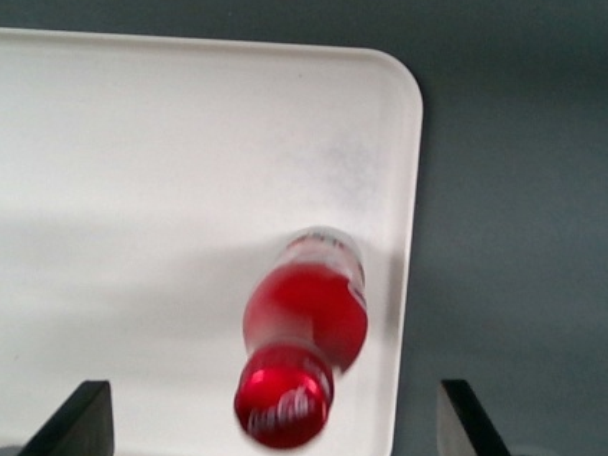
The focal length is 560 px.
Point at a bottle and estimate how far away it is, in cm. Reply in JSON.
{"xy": [305, 315], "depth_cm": 20.1}
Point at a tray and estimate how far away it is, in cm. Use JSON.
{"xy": [69, 206], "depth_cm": 34.0}
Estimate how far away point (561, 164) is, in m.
0.32
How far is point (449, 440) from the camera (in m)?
0.13
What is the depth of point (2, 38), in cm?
33.2
